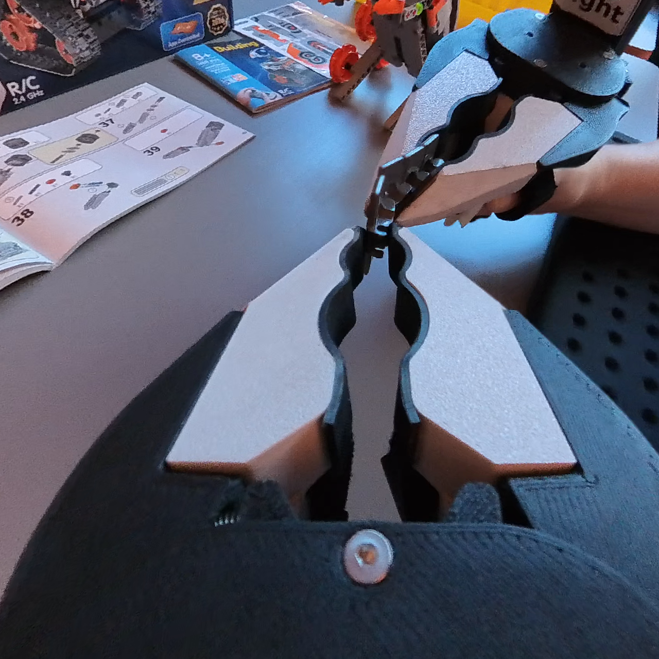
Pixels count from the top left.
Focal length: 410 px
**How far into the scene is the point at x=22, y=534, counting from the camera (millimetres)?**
203 millimetres

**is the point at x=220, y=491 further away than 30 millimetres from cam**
Yes

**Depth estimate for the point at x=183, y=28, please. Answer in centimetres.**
40.1 centimetres

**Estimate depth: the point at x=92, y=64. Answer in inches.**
14.3 inches

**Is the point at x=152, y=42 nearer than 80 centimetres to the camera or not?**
Yes

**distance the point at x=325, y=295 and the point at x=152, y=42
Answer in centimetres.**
43.0 centimetres

